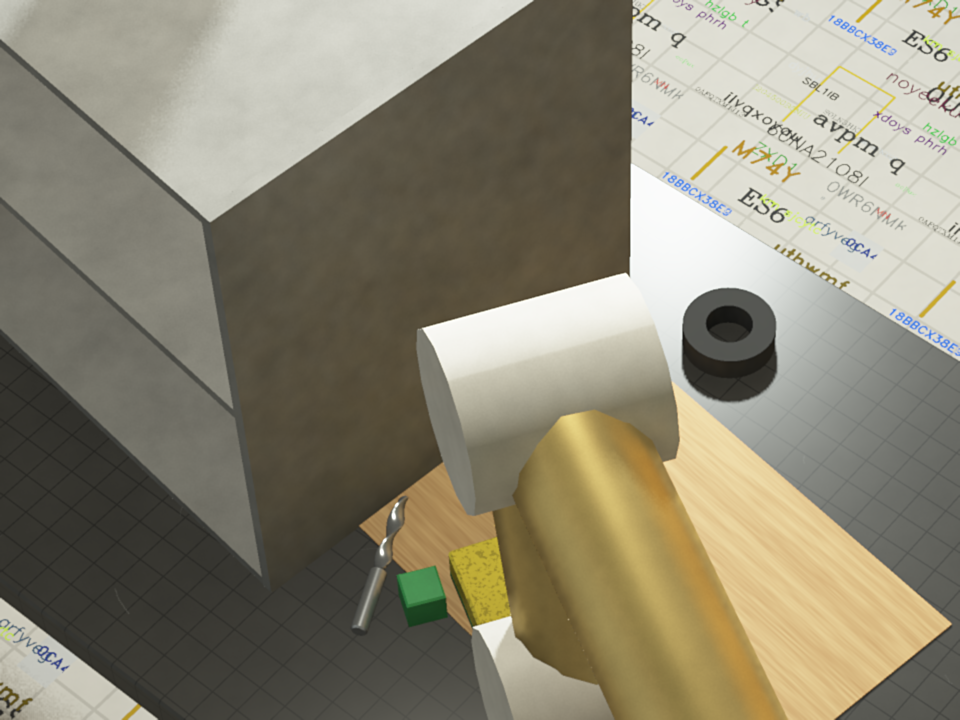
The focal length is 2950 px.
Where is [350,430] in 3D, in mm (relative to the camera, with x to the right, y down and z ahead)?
(-81, 44, 1839)

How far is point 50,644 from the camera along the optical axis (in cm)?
260.8

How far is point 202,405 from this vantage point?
6.480 ft

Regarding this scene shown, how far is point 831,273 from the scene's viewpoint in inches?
111.57

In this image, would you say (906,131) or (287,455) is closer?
(287,455)

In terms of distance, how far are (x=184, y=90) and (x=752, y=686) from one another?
49.1cm

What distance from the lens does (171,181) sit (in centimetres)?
162.0

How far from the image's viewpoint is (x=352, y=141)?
5.414 ft

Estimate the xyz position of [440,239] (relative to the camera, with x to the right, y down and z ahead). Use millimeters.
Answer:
(-24, -73, 1779)

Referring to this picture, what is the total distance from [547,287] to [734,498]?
0.184 m

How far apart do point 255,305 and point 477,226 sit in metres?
0.181

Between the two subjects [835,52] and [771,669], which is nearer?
[771,669]

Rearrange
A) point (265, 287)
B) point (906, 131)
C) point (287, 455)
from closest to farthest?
point (265, 287) → point (287, 455) → point (906, 131)

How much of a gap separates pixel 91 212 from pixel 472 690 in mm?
382

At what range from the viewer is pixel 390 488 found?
6.297 ft

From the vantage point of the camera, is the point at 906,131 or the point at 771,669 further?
the point at 906,131

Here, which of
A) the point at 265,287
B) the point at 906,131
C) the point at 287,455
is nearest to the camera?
the point at 265,287

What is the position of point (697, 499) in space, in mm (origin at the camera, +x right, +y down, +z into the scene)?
(142, 91, 1923)

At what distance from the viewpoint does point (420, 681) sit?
72.74 inches

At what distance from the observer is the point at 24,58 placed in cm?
168.0

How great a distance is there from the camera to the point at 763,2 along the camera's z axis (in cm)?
305.7

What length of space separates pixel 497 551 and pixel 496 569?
0.014 m

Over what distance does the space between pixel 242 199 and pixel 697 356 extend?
47.0cm
